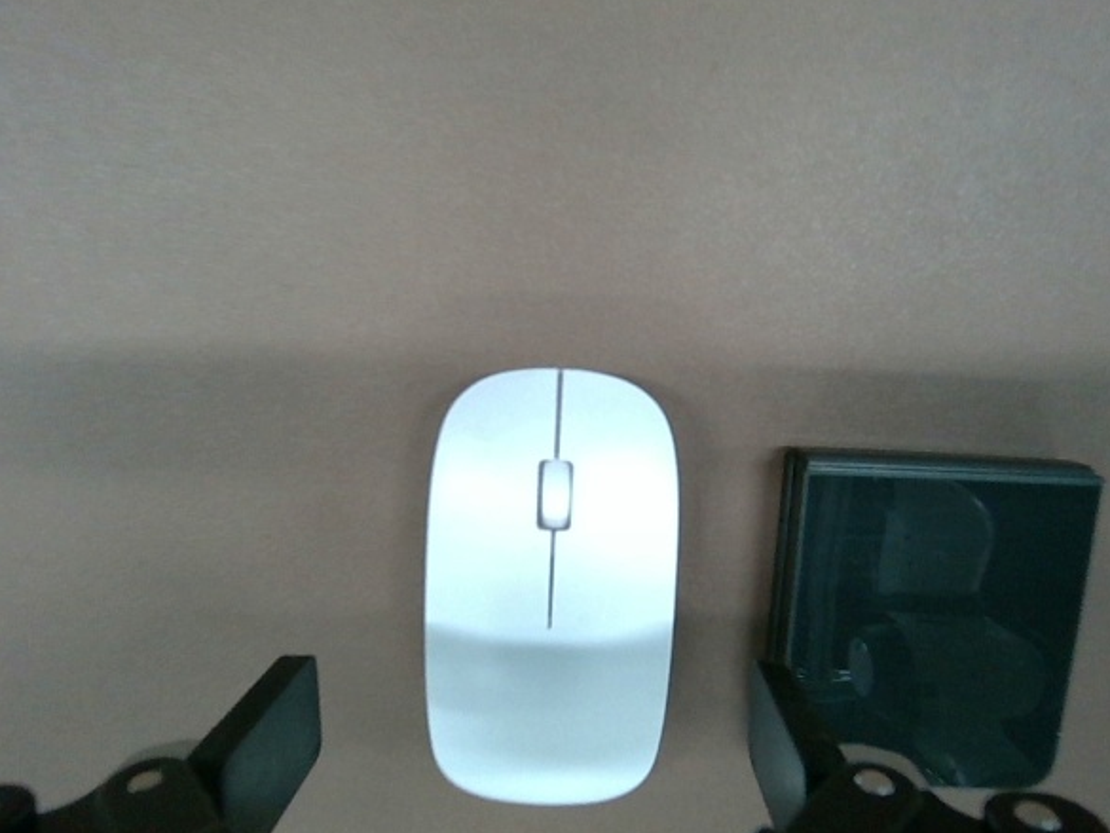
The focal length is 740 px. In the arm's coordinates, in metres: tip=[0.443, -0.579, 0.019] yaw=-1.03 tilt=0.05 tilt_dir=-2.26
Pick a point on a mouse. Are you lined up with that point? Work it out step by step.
Mouse: at (556, 477)
Spot straight below the gripper: (535, 693)
Offset right in the image ≈ 0.007 m
Offset up in the image ≈ 0.051 m
Image right, in the arm's axes = (cos(yaw), sin(yaw)) = (cos(-1.03), sin(-1.03)) = (0.515, -0.857)
Image up, in the arm's axes = (-sin(yaw), cos(yaw)) = (0.857, 0.515)
Move = offset right × image right + offset up × image up = 0.007 × (0.515, -0.857) + 0.051 × (0.857, 0.515) = (0.047, 0.020) m
Target = tip + move = (0.443, -0.579) + (0.047, 0.020) = (0.490, -0.559) m
Length of the move = √(0.047² + 0.020²) = 0.051 m
Lined up (within 0.02 m)? 0.051 ≥ 0.02, so no
